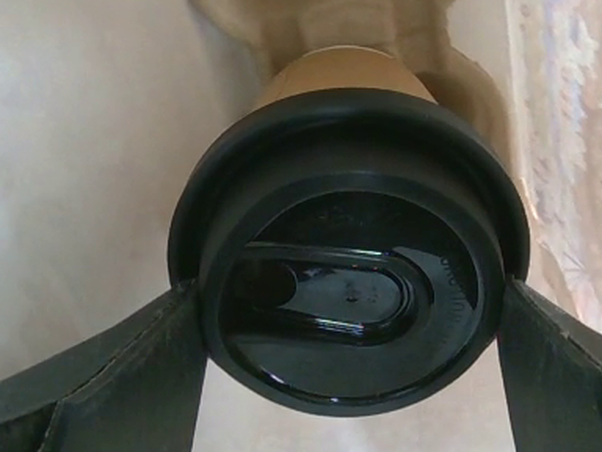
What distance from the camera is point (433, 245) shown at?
132 mm

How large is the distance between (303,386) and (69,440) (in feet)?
0.261

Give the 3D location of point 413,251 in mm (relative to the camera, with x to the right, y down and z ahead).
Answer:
(25, 6, 133)

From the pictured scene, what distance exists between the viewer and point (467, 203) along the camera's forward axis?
0.126 metres

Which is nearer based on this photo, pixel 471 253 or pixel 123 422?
pixel 123 422

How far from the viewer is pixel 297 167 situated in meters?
0.128

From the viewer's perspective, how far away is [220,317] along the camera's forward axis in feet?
0.447

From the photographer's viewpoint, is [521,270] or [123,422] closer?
[123,422]

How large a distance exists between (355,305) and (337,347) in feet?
0.036

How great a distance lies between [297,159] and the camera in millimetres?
129

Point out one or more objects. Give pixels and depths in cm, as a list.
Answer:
- black lid [347,297]: 13.9 cm

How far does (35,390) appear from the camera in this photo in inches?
3.38

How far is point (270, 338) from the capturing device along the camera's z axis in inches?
5.53

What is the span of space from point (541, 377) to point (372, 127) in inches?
2.42

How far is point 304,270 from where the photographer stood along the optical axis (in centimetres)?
13.6

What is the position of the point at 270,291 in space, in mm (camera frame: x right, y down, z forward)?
(-7, 14, 139)

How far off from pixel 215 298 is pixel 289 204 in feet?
0.087
